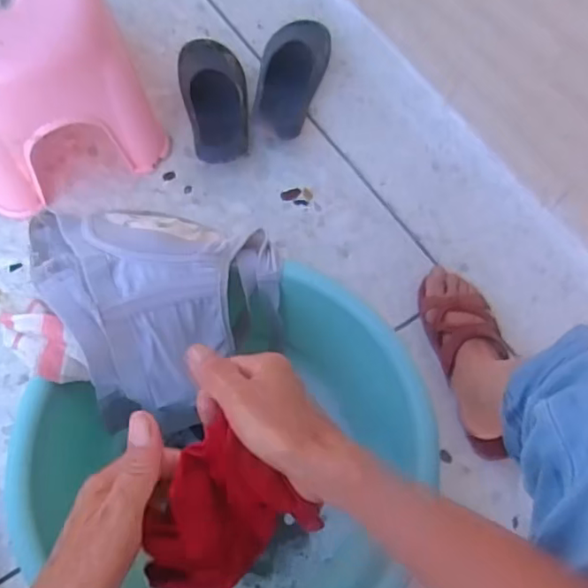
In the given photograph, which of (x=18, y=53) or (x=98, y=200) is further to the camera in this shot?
(x=98, y=200)

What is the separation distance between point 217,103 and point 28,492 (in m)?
0.62

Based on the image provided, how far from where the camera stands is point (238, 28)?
1012mm

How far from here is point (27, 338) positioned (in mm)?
455

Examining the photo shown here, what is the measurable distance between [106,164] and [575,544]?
0.79 meters

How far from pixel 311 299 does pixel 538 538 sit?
0.25m

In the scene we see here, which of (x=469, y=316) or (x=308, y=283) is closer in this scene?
(x=308, y=283)

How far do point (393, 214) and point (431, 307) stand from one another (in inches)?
6.68

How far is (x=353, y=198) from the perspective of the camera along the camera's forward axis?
88.5 cm

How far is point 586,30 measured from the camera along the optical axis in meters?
0.68

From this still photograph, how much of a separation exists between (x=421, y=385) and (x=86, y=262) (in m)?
0.28

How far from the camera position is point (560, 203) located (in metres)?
0.85

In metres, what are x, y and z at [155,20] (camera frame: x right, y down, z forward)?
(-0.238, -0.468, 1.009)

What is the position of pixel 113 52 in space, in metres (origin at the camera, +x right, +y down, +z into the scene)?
(-0.225, -0.301, 0.733)

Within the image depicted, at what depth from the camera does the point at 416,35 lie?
35.52 inches

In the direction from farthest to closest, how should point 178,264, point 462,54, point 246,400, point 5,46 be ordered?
point 462,54
point 5,46
point 178,264
point 246,400

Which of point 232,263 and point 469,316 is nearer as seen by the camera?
point 232,263

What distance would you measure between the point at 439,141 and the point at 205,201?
0.38m

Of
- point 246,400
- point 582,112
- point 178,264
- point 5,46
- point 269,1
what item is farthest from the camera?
point 269,1

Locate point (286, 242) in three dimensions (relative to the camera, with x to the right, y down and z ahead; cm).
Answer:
(-1.2, -7.4, 84.9)

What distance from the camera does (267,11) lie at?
1.03m

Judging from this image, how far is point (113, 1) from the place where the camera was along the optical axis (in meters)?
1.01

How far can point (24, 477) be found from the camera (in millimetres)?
434
